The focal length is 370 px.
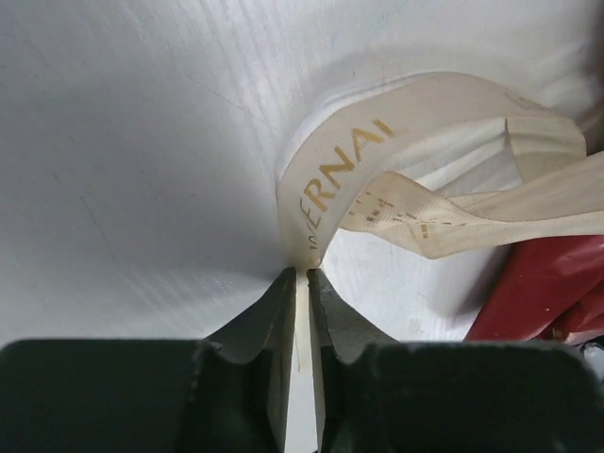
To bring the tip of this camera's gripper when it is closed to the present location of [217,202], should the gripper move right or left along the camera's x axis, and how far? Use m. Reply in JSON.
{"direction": "left", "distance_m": 0.025}

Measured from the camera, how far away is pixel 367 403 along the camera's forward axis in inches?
1.27

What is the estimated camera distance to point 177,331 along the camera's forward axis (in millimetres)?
141

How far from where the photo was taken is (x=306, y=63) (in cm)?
9.6

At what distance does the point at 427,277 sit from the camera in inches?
7.57

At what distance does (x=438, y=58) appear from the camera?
111 millimetres

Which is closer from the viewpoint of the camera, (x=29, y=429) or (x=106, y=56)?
(x=29, y=429)

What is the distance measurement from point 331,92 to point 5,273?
0.102m

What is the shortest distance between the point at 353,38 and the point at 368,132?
1.04 inches

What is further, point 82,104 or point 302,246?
point 302,246

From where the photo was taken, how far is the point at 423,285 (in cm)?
19.6

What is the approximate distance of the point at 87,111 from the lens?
8.3cm

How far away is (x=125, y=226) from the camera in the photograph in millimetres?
104

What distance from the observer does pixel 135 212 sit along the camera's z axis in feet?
0.338

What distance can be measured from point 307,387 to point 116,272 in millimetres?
139

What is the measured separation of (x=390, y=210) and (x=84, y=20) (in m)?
0.100

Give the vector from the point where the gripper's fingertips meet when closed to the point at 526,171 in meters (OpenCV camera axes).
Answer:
(0.097, -0.043, 0.009)

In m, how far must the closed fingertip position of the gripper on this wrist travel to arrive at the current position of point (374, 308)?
0.059

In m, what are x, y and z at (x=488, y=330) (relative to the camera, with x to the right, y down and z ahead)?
(0.114, 0.061, 0.229)

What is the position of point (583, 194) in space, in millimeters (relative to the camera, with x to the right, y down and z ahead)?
(98, -13, 129)

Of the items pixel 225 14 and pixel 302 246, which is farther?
pixel 302 246

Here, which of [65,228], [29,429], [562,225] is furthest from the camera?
[562,225]

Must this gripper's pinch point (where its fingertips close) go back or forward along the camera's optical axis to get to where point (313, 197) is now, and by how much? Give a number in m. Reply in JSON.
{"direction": "back", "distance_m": 0.032}

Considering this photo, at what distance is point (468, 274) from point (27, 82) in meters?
0.208

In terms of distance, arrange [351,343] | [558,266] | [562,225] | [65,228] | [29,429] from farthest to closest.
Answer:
[558,266] > [562,225] > [65,228] > [351,343] > [29,429]

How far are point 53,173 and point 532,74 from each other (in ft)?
0.506

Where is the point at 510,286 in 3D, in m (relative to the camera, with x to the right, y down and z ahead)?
(0.117, 0.031, 0.208)
